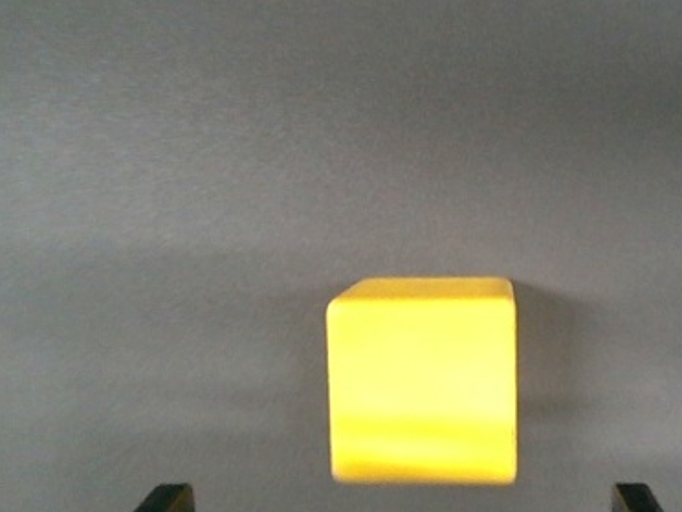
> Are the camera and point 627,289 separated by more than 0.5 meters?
Nope
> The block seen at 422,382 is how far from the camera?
0.188 meters
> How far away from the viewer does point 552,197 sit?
0.220 meters
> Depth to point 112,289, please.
0.250 meters
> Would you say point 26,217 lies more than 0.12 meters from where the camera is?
Yep
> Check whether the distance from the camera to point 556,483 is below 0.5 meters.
Yep
